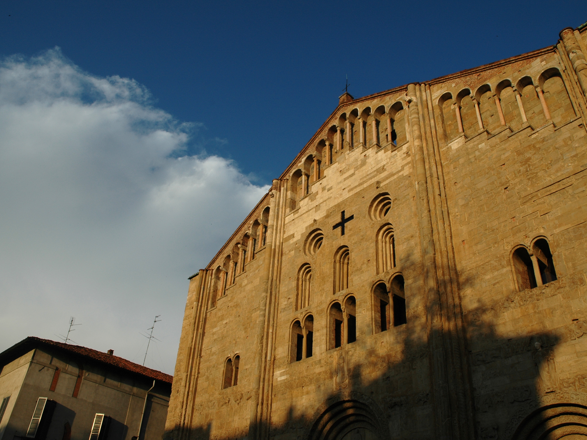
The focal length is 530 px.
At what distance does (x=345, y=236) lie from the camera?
711 inches

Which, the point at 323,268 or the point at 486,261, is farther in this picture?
the point at 323,268

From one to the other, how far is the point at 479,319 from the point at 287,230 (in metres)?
10.0

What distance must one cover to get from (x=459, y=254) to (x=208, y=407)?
37.9 feet

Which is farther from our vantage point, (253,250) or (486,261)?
(253,250)

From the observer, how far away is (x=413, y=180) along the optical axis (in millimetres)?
16499

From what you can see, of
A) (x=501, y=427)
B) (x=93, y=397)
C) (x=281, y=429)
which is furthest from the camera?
(x=93, y=397)

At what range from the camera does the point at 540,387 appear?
35.6ft

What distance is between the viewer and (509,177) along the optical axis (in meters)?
14.0

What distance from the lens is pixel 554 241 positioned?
12122 mm

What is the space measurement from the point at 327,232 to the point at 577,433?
10.4m

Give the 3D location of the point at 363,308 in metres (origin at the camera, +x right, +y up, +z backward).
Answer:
(2.07, -2.64, -15.69)

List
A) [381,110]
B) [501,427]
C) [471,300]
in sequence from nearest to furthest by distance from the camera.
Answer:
[501,427] → [471,300] → [381,110]

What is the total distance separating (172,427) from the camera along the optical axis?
826 inches

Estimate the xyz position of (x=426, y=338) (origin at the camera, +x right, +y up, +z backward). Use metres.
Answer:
(3.37, -3.00, -13.34)

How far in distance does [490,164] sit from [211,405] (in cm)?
1322

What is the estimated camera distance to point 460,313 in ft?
42.9

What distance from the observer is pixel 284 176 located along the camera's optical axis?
23330 millimetres

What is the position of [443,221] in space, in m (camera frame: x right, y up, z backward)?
(4.22, -0.05, -14.83)

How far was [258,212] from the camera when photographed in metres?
23.9

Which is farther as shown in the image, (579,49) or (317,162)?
(317,162)

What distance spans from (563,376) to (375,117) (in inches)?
462

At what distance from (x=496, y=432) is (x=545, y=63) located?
10.2m
